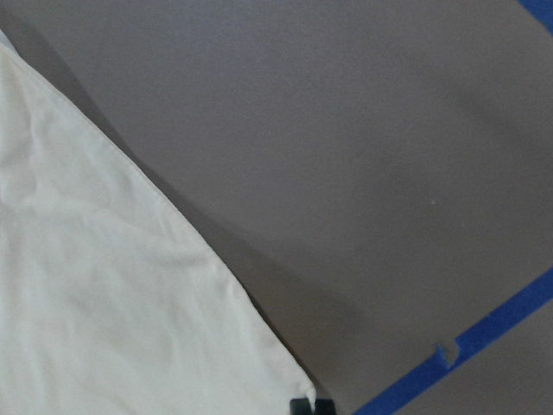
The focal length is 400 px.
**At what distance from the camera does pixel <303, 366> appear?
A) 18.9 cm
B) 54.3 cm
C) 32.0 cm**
A)

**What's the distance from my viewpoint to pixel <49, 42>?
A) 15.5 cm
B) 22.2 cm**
B)

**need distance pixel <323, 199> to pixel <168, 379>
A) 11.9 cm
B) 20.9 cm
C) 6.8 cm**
A)

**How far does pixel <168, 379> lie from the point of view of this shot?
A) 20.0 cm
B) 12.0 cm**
A)

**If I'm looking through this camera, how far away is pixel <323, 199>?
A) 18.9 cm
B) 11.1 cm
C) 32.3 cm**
A)

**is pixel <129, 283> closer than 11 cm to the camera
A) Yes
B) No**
B)

